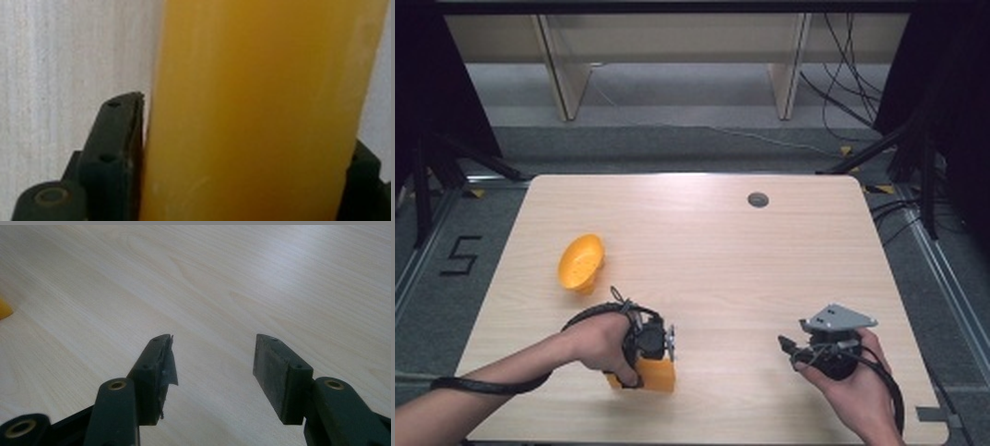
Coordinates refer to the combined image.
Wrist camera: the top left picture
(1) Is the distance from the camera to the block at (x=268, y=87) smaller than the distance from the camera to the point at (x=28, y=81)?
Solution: yep
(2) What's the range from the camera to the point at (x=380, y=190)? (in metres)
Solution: It's roughly 0.074 metres from the lens.
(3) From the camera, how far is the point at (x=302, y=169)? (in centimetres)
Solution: Estimated at 6.7 centimetres.
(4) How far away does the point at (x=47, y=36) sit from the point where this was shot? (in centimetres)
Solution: It's roughly 12.3 centimetres from the lens.
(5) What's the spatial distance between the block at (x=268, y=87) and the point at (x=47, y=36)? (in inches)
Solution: About 3.3 inches.
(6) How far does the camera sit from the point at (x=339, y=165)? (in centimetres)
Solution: The point at (x=339, y=165) sits about 7.0 centimetres away.
